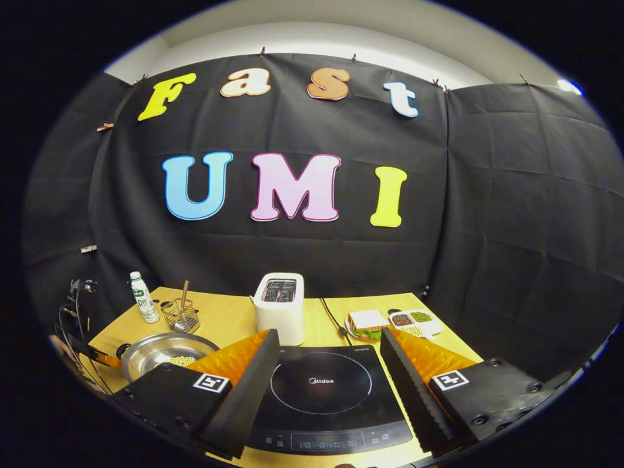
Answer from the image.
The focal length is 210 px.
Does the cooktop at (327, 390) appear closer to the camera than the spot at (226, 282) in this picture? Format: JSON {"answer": true}
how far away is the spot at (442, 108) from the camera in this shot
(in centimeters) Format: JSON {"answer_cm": 88.1}
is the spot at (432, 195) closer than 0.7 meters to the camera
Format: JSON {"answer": false}
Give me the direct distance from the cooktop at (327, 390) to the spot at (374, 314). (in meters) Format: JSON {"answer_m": 0.354}
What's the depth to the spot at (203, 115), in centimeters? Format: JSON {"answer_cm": 72.6}
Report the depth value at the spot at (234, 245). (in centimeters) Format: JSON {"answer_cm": 87.9}
